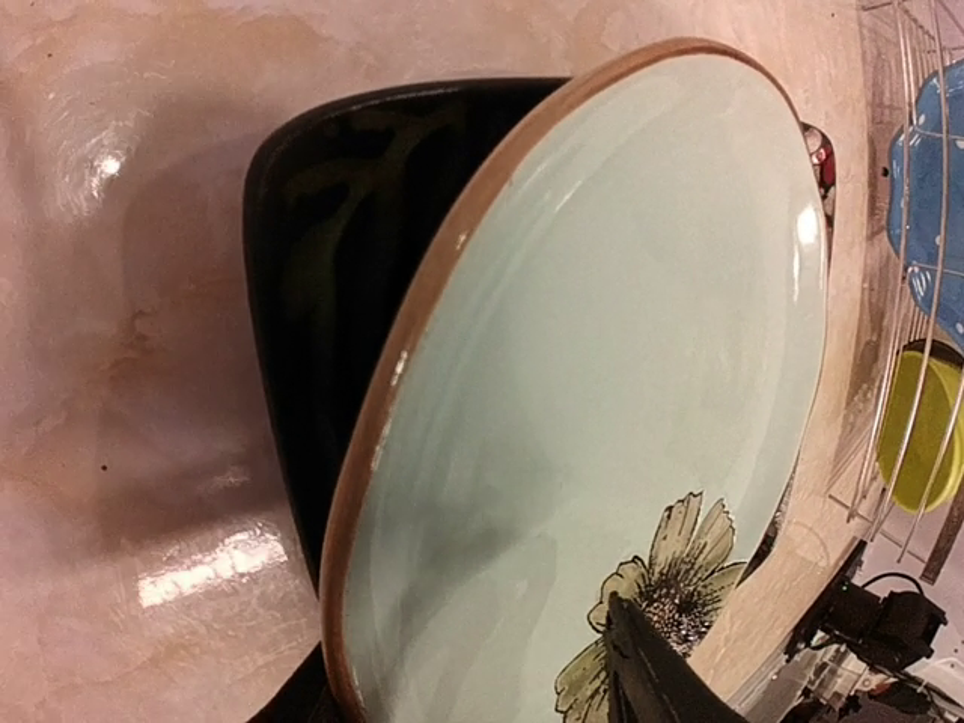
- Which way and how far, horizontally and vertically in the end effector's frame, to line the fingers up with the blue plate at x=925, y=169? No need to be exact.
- The gripper should go 0.25 m to the right and 0.09 m up.
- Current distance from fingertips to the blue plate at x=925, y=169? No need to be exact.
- About 0.33 m straight-line.
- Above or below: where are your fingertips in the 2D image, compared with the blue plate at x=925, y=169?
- In the 2D image, the fingertips are below the blue plate at x=925, y=169.
